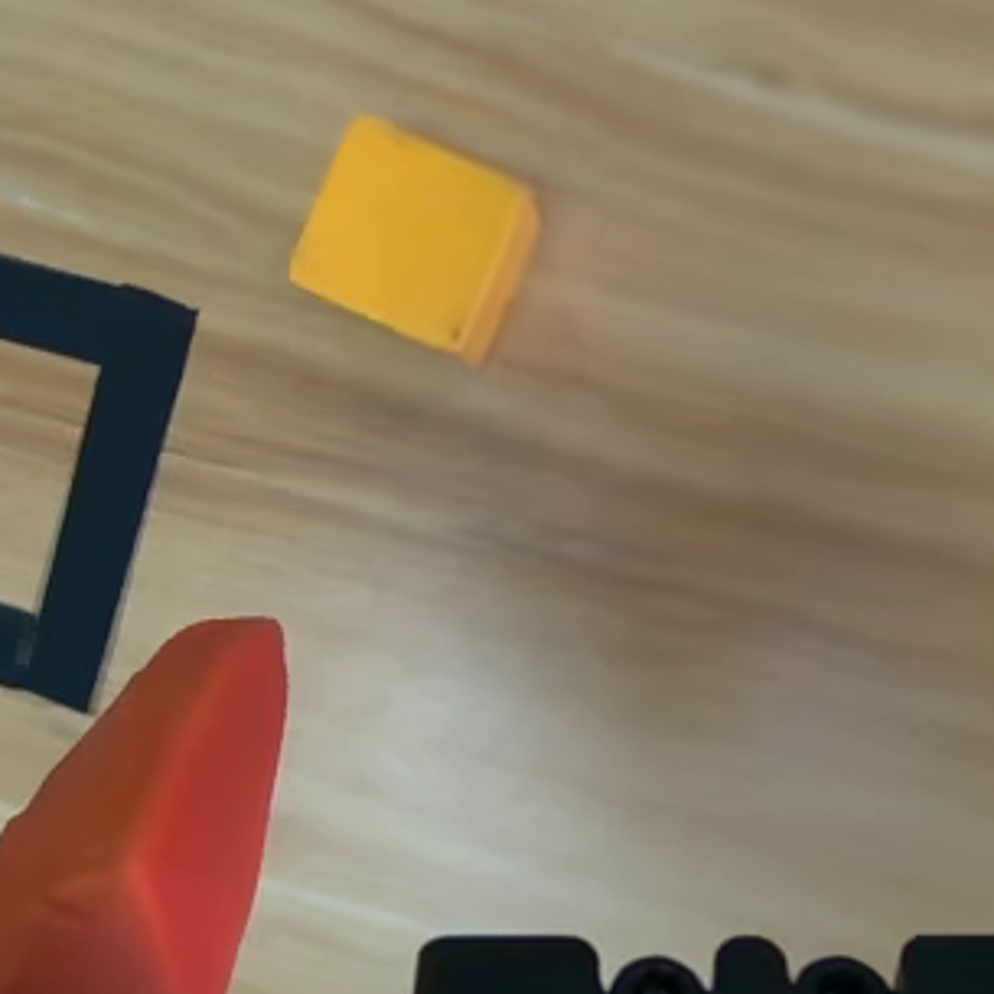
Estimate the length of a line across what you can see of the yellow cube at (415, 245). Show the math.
True size ≈ 3.8 cm
Edge pixels: (382, 322), (455, 155)
Apparent size = √((455 - 382)² + (322 - 155)²) = 182 px
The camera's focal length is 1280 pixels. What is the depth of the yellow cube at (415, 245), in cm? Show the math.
Depth = focal length · true size / apparent size = 1280 · 3.8 / 182 = 26.7 cm
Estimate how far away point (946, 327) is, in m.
0.304
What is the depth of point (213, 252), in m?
0.305
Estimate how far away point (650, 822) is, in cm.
31.3
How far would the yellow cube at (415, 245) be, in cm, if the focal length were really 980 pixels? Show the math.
Depth = focal length · true size / apparent size = 980 · 3.8 / 182 = 20.5 cm
